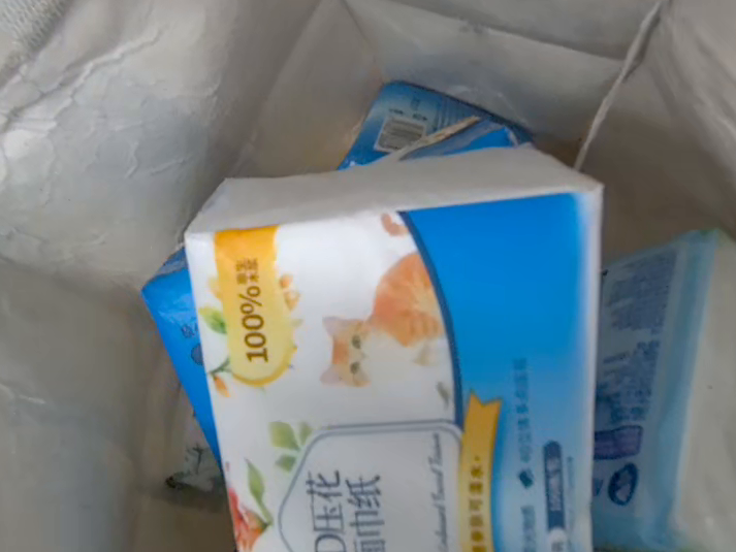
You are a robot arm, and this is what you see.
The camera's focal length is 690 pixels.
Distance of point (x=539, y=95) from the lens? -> 25.7 centimeters
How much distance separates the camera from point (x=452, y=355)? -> 15.5 centimeters
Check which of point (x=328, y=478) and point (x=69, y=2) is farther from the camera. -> Point (x=69, y=2)
